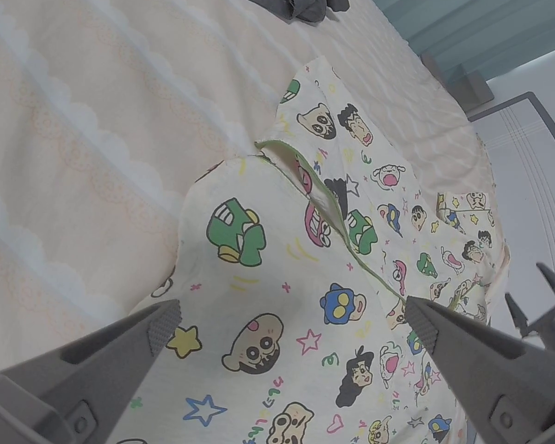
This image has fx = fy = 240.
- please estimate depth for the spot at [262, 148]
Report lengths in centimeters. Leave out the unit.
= 19
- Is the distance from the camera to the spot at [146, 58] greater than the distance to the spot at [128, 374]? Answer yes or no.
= Yes
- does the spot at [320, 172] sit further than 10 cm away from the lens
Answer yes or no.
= Yes
